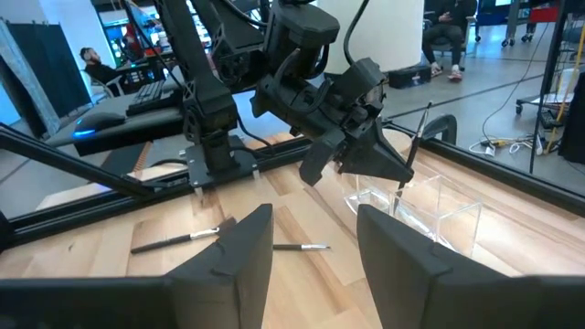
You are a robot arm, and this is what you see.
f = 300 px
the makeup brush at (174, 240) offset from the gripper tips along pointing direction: 25.5cm
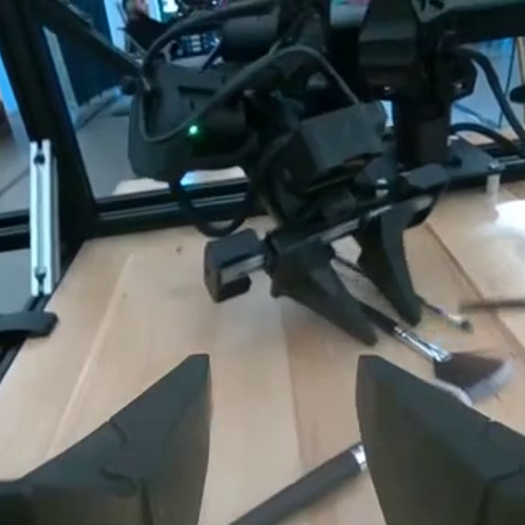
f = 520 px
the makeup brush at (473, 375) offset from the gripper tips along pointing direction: 15.8cm
